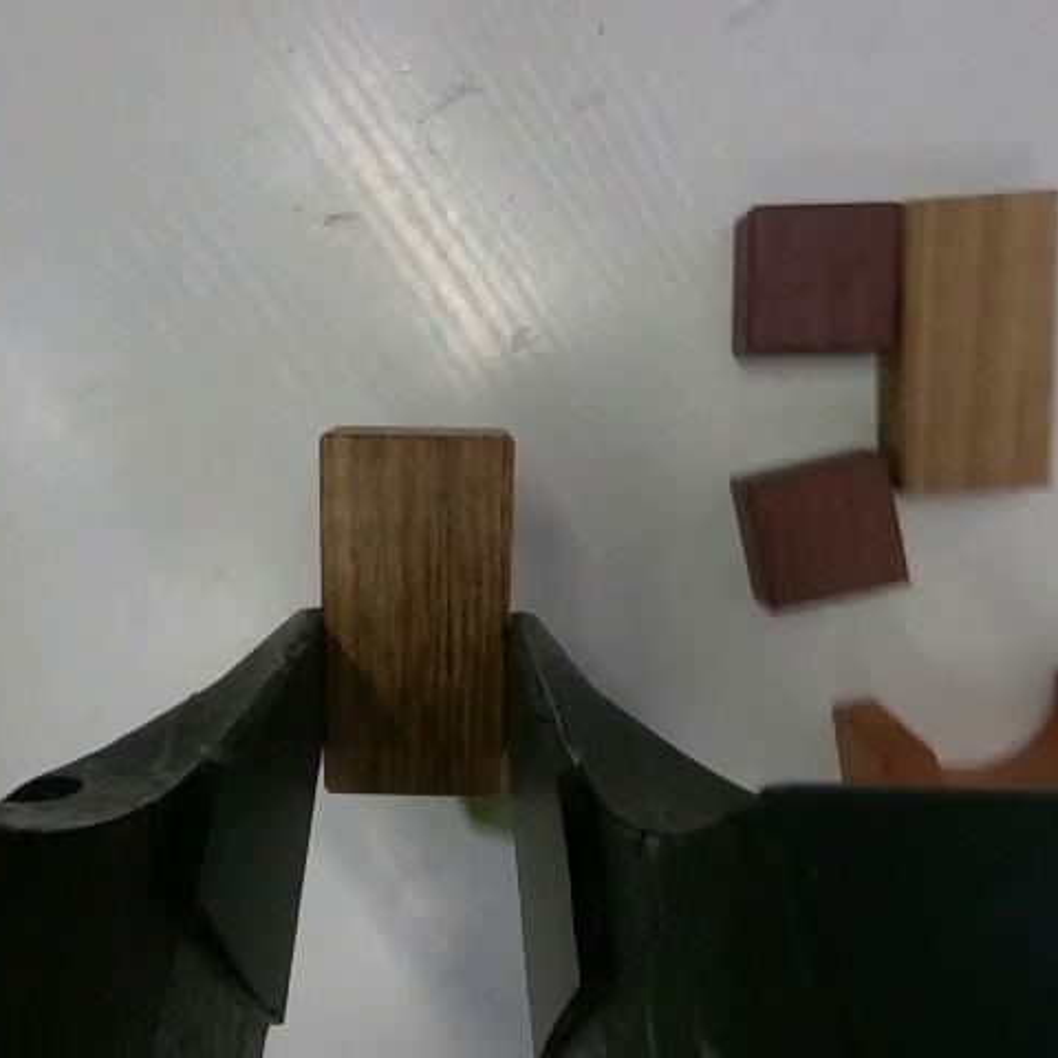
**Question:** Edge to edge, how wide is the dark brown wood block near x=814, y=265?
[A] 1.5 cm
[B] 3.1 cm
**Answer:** [B] 3.1 cm

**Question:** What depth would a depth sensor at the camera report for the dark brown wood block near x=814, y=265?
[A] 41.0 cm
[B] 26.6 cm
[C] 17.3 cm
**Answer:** [C] 17.3 cm

